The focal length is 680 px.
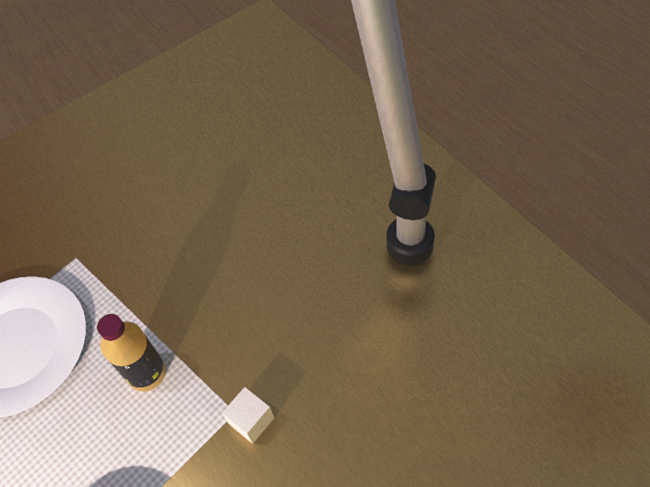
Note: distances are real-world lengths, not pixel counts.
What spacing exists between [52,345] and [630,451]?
0.774 m

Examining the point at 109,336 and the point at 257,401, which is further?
the point at 257,401

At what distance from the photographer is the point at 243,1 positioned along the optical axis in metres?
2.360

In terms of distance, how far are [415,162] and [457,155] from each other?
1133mm

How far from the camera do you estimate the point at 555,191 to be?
1.818m

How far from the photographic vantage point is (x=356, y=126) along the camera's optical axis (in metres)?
1.141

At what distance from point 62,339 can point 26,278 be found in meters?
0.124

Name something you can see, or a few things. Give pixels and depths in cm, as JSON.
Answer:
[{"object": "plate", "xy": [10, 347], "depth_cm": 95.9}, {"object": "bottle", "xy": [131, 353], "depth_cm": 82.3}, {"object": "block", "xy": [249, 415], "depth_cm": 83.8}]

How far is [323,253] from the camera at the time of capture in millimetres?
1009

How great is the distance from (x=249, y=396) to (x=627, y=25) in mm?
1868

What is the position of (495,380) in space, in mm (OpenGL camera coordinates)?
(221, -177, -883)

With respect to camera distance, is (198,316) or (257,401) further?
(198,316)

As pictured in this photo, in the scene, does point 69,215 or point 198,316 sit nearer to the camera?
point 198,316

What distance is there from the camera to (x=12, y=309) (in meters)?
0.993

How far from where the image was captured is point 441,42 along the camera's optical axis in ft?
7.104

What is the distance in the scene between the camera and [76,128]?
1191mm

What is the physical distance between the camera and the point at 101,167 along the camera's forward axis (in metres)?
1.137

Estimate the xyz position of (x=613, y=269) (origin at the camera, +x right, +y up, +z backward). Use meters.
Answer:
(0.708, -0.063, -1.680)
